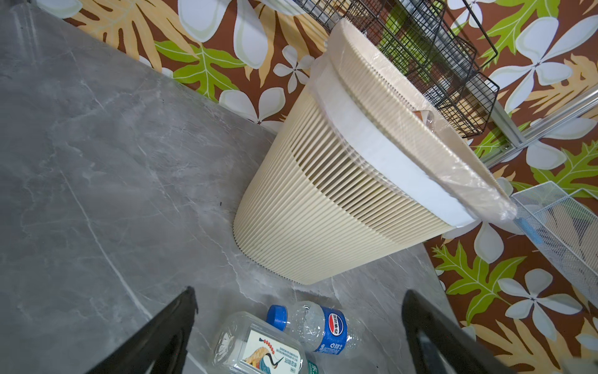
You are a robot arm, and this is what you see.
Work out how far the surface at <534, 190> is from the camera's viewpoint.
53.3 centimetres
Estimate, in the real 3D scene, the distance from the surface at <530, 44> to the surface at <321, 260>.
66.8 centimetres
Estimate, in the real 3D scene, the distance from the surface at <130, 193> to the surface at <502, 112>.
87.0 centimetres
